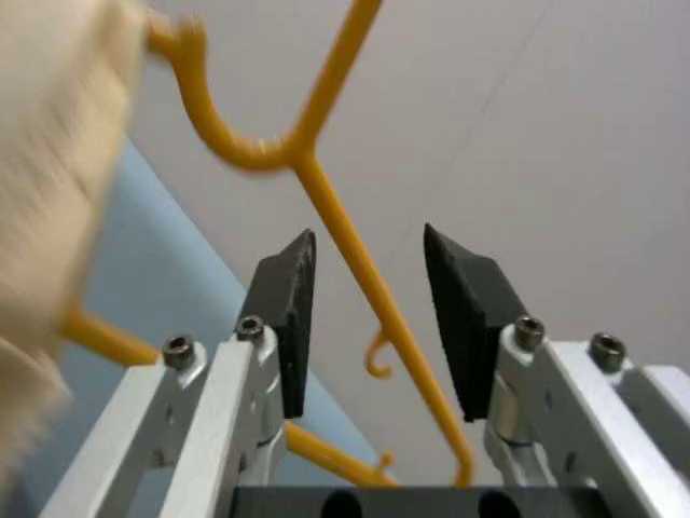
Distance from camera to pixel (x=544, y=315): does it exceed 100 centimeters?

Nope

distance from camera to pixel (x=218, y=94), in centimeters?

Approx. 69.5 centimeters

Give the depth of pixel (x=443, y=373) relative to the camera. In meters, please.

Approx. 0.599 meters

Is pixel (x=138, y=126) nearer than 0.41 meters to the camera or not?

Nope

